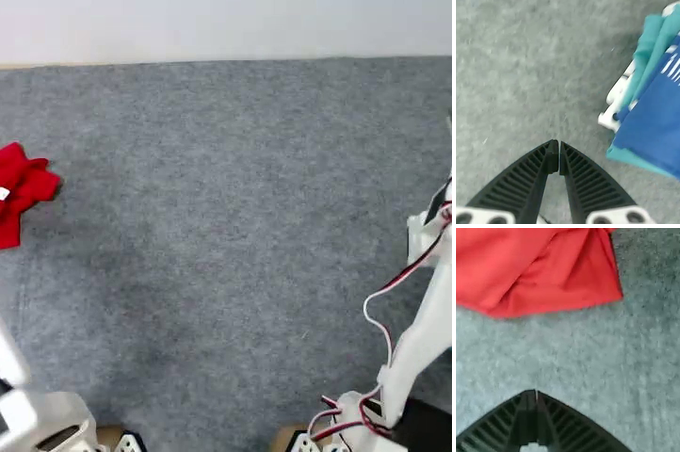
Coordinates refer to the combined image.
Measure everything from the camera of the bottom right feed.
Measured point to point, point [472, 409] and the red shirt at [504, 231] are 13cm apart.
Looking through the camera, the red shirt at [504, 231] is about 18cm away.
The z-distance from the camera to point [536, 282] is 21cm.
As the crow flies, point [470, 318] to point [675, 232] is 15cm.
